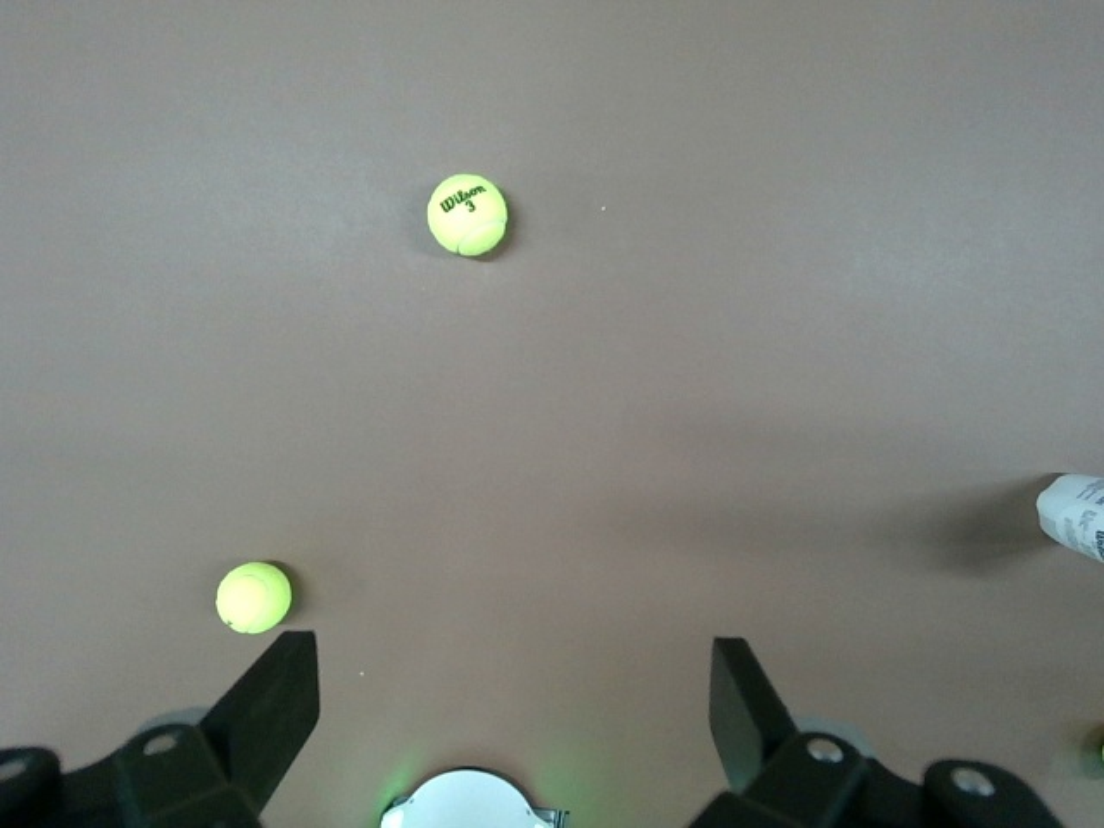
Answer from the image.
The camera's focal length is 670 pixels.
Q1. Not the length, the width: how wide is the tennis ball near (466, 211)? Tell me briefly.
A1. The tennis ball near (466, 211): about 2.6 inches.

